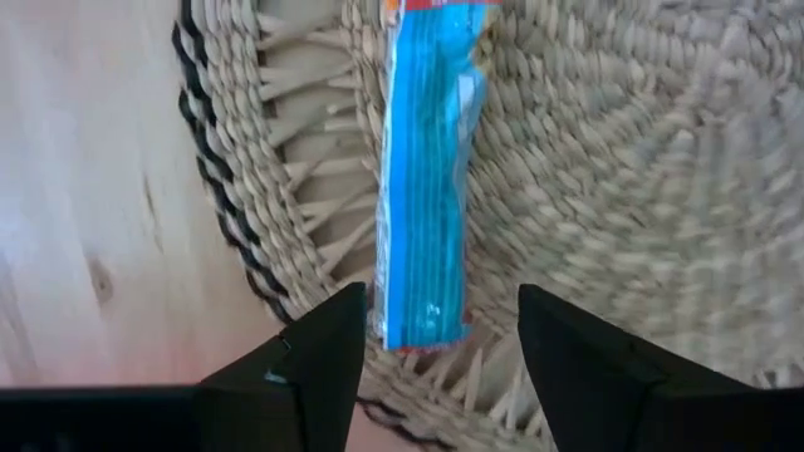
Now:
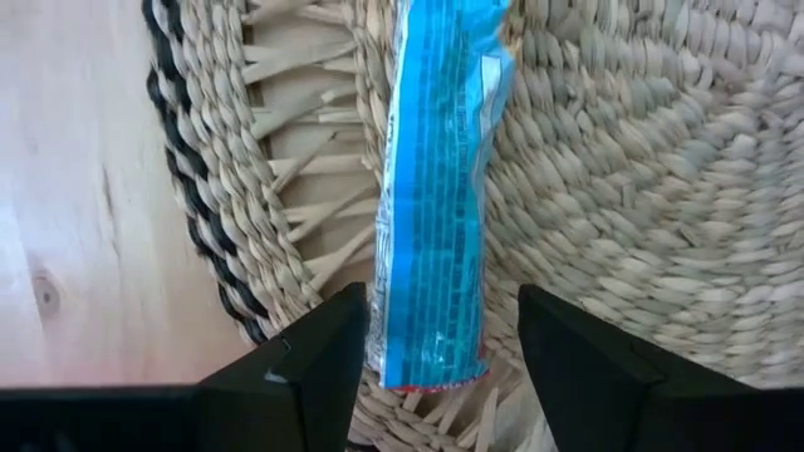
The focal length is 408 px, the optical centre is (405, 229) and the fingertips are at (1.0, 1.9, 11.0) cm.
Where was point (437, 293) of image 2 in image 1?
[427, 271]
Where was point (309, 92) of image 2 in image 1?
[316, 105]
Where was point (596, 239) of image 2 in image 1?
[561, 222]
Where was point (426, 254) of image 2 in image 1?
[417, 240]
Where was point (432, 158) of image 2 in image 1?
[419, 163]
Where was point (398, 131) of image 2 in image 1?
[391, 141]
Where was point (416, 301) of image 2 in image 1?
[410, 278]
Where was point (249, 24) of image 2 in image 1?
[262, 49]
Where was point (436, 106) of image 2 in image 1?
[421, 120]
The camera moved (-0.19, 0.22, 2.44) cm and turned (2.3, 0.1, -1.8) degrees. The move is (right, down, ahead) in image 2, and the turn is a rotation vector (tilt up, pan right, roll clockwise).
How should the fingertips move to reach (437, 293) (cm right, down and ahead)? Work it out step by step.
Same point in image 1: (427, 271)
Lens distortion: small
Corrected for the turn = (427, 271) rotated by (-2.3, -0.1, 1.8) degrees = (425, 288)
Disparity in x = 425 - 437 = -12 px
Pixels from centre = 425 - 405 = 20 px
Depth = (focal length * move right - pixels from centre * move ahead) / disparity = (408 * (-0.19) - 20 * 2.44) / (-12) = (-77.52 - 48.8) / (-12) = -126.32 / (-12) = 10.5 cm
Right of the camera = (x - centre x) * depth / focal length = (437 - 405) * 10.5 / 408 = 0.8 cm
Down from the camera = (y - centre y) * depth / focal length = (293 - 229) * 10.5 / 408 = 1.6 cm
Offset = (right, down, depth) - fingertips = (0.8, 1.6, 10.5) - (1.0, 1.9, 11.0) = (-0.2, -0.3, -0.5) cm
Between the fingers? yes
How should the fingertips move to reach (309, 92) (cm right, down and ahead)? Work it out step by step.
Same point in image 1: (316, 105)
Lens distortion: small
Corrected for the turn = (316, 105) rotated by (-2.3, -0.1, 1.8) degrees = (320, 120)
Disparity in y = 120 - 92 = 28 px
Pixels from centre = 120 - 229 = -109 px
Depth = (focal length * move down - pixels from centre * move ahead) / disparity = (408 * 0.22 - (-109) * 2.44) / 28 = (89.76 - (-265.96)) / 28 = 355.72 / 28 = 12.7 cm
Right of the camera = (x - centre x) * depth / focal length = (309 - 405) * 12.7 / 408 = -3.0 cm
Down from the camera = (y - centre y) * depth / focal length = (92 - 229) * 12.7 / 408 = -4.3 cm
Offset = (right, down, depth) - fingertips = (-3.0, -4.3, 12.7) - (1.0, 1.9, 11.0) = (-4.0, -6.2, 1.7) cm
Between the fingers? no
